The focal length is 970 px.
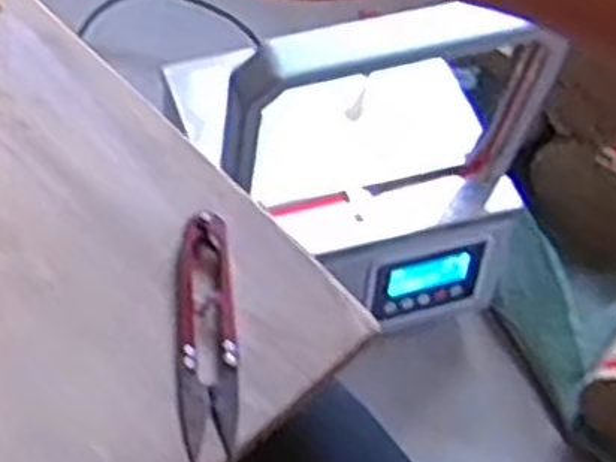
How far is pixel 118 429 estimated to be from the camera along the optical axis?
1.187 ft

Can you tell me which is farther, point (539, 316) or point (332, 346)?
point (539, 316)

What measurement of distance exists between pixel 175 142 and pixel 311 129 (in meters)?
0.45

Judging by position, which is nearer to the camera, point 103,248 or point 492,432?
point 103,248

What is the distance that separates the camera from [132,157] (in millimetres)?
427

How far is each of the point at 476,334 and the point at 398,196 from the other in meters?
0.19

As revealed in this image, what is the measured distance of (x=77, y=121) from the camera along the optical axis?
0.44 m

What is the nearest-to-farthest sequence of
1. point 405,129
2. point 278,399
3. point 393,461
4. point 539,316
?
1. point 278,399
2. point 393,461
3. point 405,129
4. point 539,316

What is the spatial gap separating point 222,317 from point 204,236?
0.122 feet

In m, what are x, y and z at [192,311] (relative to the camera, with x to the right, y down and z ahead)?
(-0.047, 0.033, 0.388)

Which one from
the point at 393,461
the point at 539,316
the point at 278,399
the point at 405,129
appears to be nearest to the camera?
the point at 278,399

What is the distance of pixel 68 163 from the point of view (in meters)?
0.42

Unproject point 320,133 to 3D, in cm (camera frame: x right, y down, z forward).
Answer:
(1.1, -8.7, 87.5)

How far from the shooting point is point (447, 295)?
898 mm

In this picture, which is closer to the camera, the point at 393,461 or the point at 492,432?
the point at 393,461

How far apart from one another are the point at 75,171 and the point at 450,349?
1.969 feet

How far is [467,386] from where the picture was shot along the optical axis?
0.94 m

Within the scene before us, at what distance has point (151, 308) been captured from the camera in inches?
15.35

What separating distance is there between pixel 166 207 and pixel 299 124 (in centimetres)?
46.6

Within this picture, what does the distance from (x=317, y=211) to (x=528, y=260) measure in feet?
0.87

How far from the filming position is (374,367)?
0.92m

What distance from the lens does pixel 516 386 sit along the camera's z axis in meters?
0.96

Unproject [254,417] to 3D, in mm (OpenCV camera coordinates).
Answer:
(-20, 72, 370)
